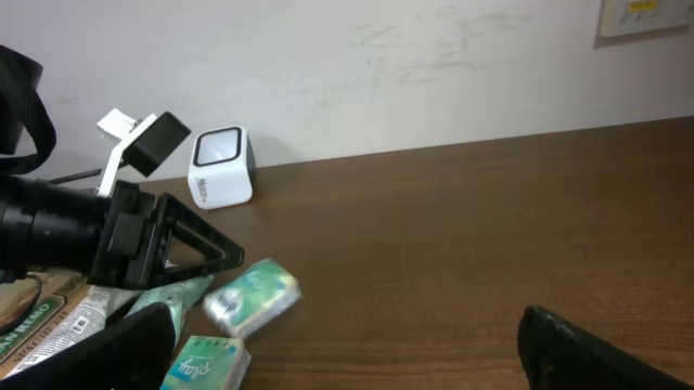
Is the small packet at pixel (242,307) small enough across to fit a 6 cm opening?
yep
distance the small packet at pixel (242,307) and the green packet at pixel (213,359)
Measured point to point, the small packet at pixel (242,307) and the green packet at pixel (213,359) are 5.2 cm apart.
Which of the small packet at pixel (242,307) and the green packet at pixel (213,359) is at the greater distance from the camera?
Between the small packet at pixel (242,307) and the green packet at pixel (213,359), the one lying at greater depth is the small packet.
